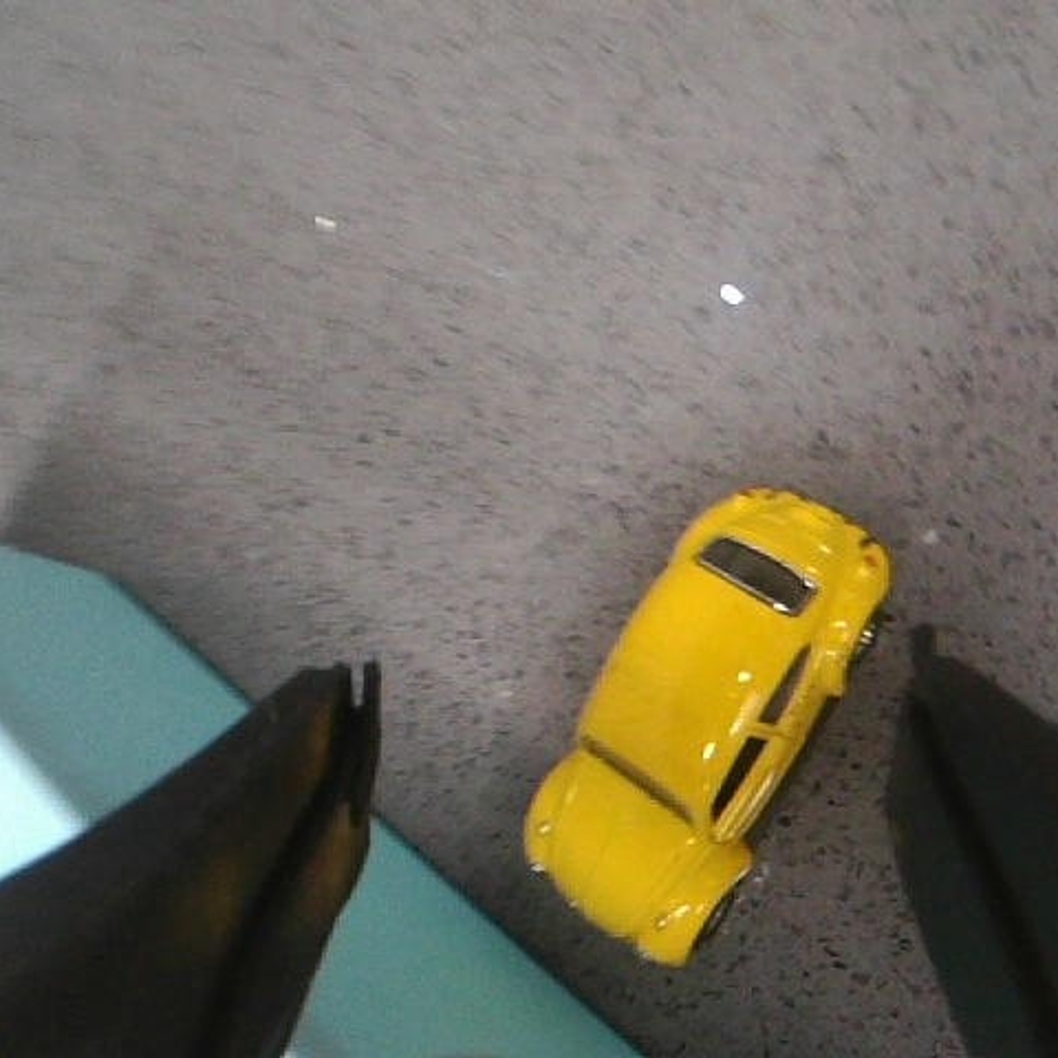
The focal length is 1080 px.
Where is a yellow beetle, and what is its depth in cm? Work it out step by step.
Position in the image: (743, 638)
Endpoints: (592, 920), (820, 505)
Apparent size = sqrt((820 - 592)^2 + (920 - 505)^2) = 474 px
Real size: about 10.0 cm
Depth = focal length * real size / apparent size = 1080 * 10.0 / 474 = 22.8 cm
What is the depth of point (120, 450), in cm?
35.5
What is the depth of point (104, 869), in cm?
7.2
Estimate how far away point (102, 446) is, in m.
0.358
